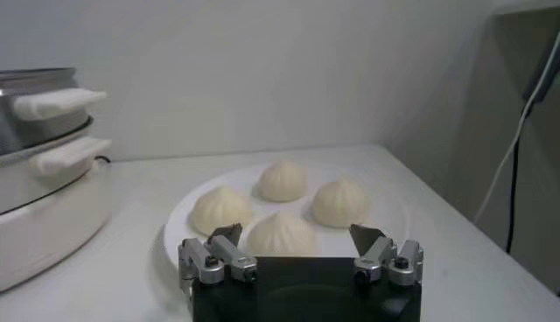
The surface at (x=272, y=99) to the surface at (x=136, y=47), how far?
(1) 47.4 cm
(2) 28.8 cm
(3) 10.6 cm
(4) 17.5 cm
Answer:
2
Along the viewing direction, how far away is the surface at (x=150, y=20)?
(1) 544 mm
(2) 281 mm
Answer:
1
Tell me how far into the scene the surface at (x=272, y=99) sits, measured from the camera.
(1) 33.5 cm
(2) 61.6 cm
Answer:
2
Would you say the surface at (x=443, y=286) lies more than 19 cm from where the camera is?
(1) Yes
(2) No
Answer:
1
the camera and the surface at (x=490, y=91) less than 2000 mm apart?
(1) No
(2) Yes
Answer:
2
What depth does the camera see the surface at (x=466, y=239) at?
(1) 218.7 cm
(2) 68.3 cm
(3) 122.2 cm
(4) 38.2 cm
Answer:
4
